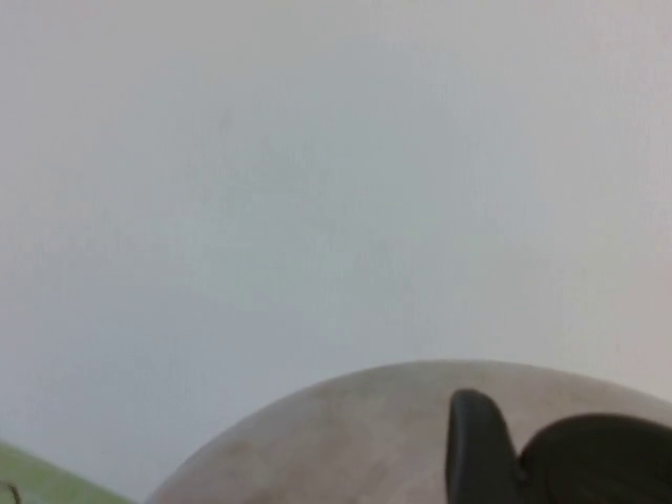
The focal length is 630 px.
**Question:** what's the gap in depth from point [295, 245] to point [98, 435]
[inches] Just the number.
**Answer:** 6.8

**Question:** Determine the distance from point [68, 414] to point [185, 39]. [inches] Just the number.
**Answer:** 14.8

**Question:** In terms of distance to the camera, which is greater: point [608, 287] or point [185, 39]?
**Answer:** point [185, 39]

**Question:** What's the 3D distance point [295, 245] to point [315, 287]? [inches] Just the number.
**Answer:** 1.2

